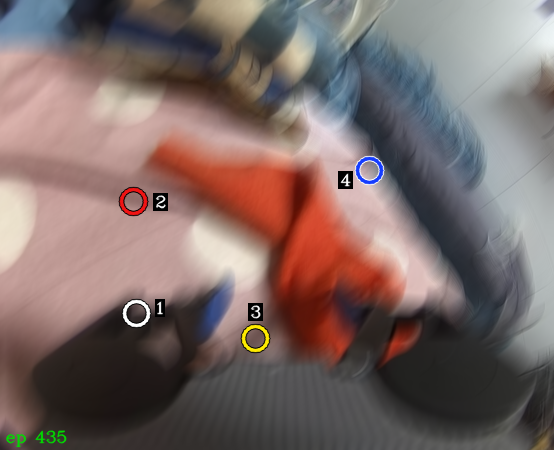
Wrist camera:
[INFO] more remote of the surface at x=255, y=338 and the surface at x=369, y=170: The surface at x=369, y=170.
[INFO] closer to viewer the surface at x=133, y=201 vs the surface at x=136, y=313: The surface at x=136, y=313.
